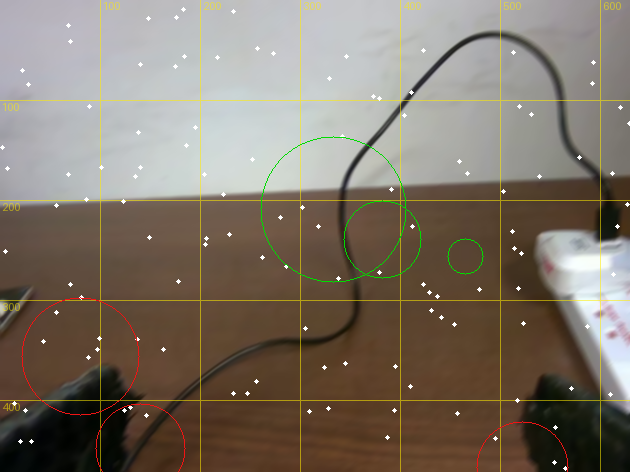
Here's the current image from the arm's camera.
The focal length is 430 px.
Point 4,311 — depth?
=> Around 17.4 inches
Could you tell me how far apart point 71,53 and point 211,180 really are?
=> Around 9.9 inches
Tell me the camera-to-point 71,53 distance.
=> Around 23.2 inches
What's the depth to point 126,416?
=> Around 3.9 inches
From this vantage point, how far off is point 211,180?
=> Around 25.8 inches
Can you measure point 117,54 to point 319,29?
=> Around 10.9 inches
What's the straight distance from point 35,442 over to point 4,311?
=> Around 18.2 inches
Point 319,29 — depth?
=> Around 20.8 inches
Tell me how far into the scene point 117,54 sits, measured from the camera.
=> Around 22.9 inches
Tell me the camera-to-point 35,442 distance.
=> Around 2.7 inches
